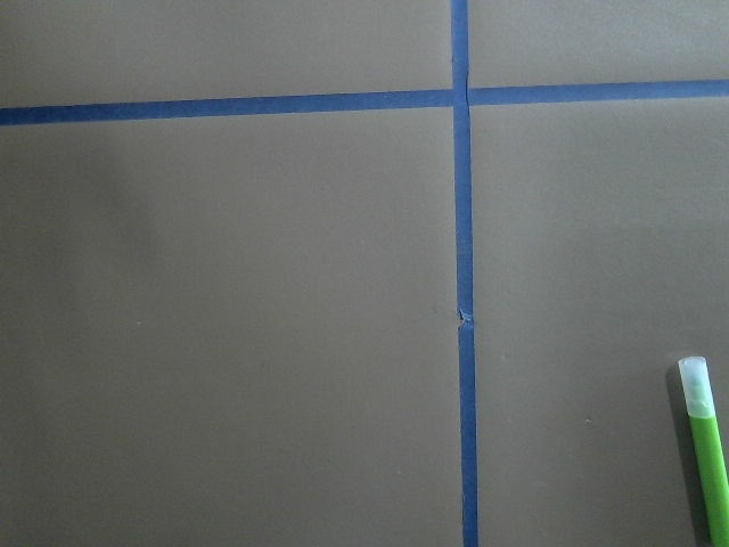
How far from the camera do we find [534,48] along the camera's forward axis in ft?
1.040

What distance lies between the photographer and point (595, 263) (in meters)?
0.331

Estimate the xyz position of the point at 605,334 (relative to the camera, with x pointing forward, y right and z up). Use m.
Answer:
(0.335, 0.152, -0.037)

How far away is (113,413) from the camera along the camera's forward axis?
0.336 m

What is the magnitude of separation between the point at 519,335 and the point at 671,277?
10.1 cm

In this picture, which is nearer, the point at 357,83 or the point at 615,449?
the point at 357,83

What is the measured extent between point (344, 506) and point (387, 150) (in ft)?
0.749

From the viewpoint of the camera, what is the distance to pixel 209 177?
0.322 meters

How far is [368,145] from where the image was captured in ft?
1.054

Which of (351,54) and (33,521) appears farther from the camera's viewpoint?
(33,521)

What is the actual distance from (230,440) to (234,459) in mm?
13

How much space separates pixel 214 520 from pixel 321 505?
0.070m

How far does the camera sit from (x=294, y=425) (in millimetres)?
338

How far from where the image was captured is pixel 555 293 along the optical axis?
0.332 meters

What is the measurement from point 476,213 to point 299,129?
0.120 metres

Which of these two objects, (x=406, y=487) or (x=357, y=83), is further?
(x=406, y=487)

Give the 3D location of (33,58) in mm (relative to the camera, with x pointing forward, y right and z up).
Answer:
(313, -197, 130)

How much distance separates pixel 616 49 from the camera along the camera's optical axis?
318 millimetres

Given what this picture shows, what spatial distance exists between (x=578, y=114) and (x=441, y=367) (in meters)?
0.176

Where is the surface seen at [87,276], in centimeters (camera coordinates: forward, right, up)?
(32.7, -17.2, 0.0)

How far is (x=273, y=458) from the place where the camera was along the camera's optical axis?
0.340m
